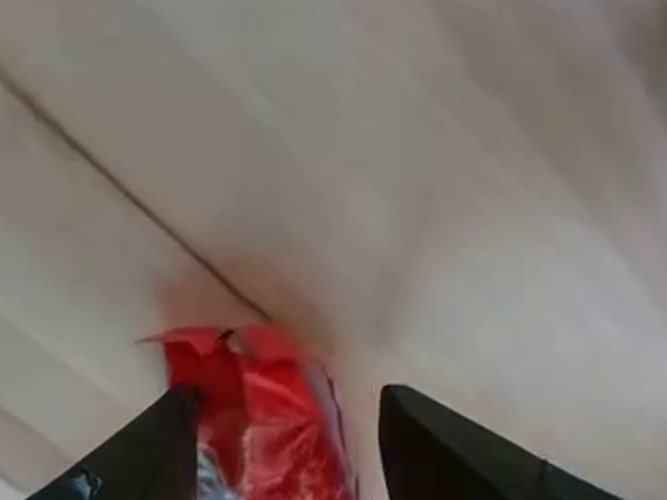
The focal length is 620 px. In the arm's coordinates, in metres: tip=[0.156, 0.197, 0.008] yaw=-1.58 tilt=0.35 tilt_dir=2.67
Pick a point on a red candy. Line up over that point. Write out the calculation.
Red candy: pixel (278, 474)
Where the gripper would land: (305, 419)
Gap right in the picture: about -0.004 m
Gap up in the picture: about -0.006 m
Picture right, in the arm's axes = (cos(yaw), sin(yaw)) = (cos(-1.58), sin(-1.58)) = (-0.009, -1.000)
Picture up, in the arm's axes = (-sin(yaw), cos(yaw)) = (1.000, -0.009)
Move = gap right * picture right + gap up * picture up = -0.004 * (-0.009, -1.000) + (-0.006) * (1.000, -0.009) = (-0.006, 0.004) m
Target = tip + move = (0.156, 0.197) + (-0.006, 0.004) = (0.150, 0.201) m
Distance to move = sqrt((-0.006)^2 + 0.004^2) = 0.007 m
Already lined up (within 0.02 m)? 0.007 < 0.02, so yes
